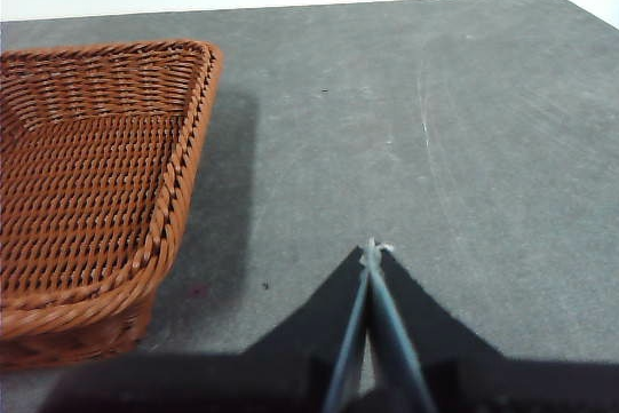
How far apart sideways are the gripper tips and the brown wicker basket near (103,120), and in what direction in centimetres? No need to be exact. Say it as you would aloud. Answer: twenty-two centimetres to the left
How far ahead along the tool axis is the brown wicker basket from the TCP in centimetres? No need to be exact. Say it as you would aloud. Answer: twenty-eight centimetres
